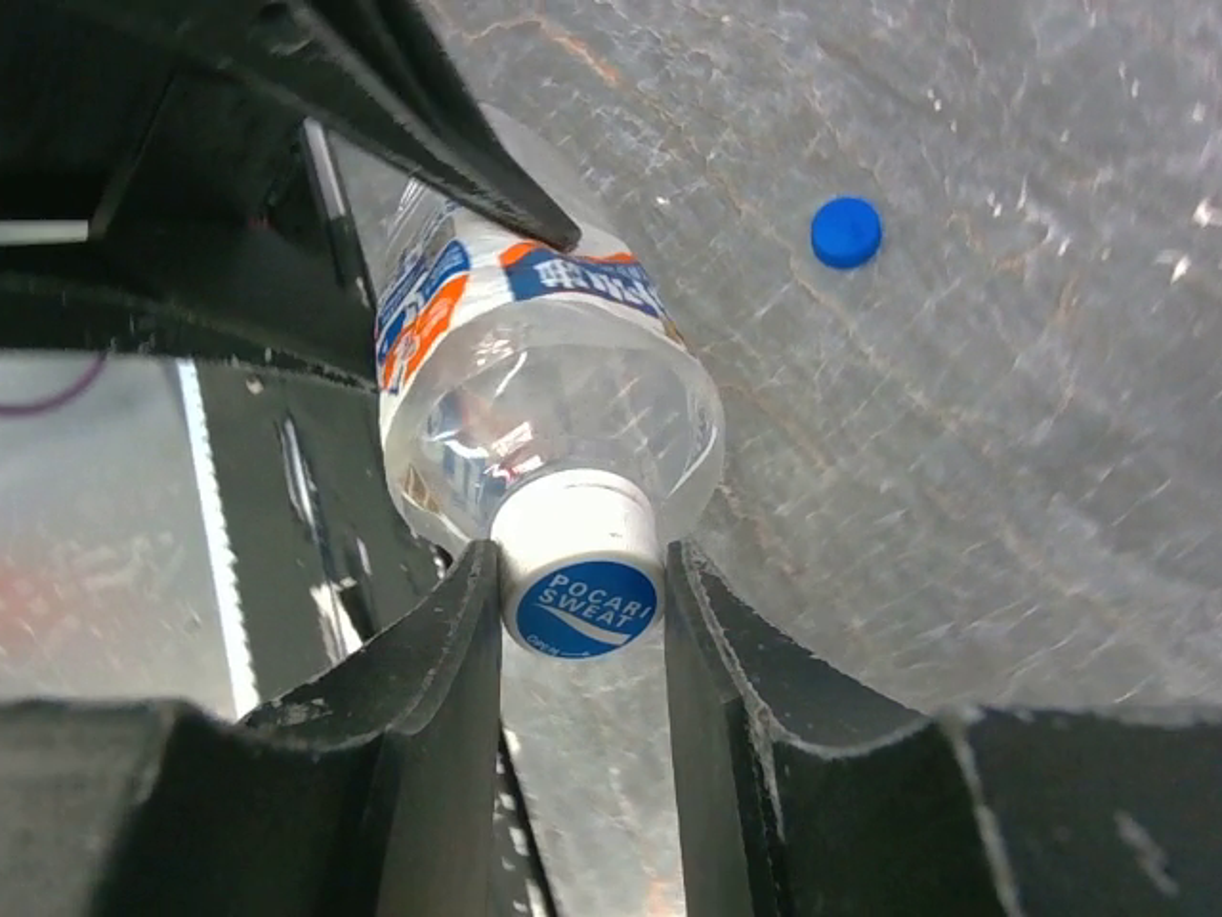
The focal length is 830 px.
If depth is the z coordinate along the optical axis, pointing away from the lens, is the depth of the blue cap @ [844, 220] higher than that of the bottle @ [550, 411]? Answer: yes
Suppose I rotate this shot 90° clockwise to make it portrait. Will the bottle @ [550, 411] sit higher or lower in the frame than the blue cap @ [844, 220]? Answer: higher
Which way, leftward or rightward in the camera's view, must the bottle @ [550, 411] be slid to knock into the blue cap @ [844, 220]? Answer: rightward
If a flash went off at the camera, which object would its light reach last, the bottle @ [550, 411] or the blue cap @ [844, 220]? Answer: the blue cap
